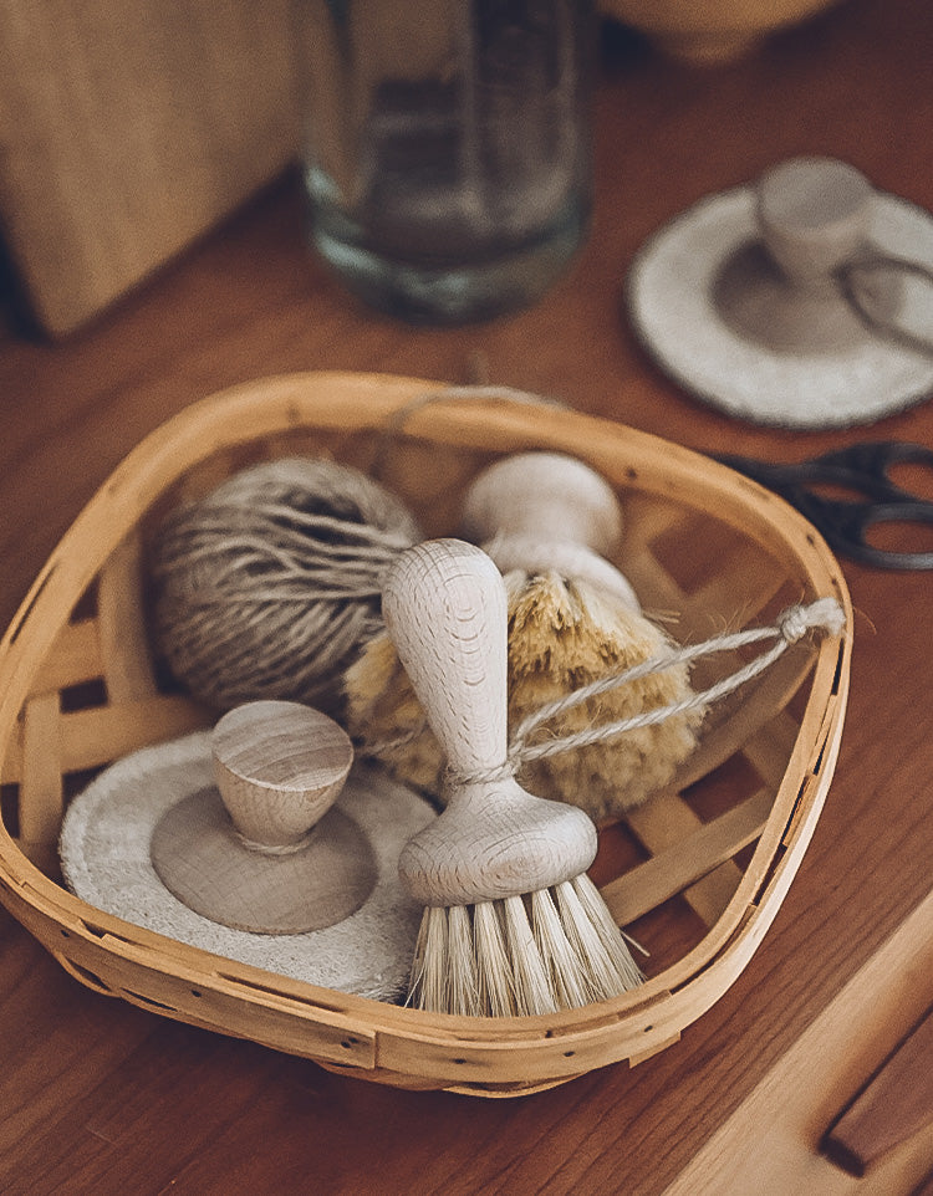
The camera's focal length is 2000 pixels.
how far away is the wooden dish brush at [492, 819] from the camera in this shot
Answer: 53.3 cm
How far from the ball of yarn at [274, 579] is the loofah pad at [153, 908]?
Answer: 10.9 cm
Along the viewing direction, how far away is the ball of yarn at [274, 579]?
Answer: 60.3 cm
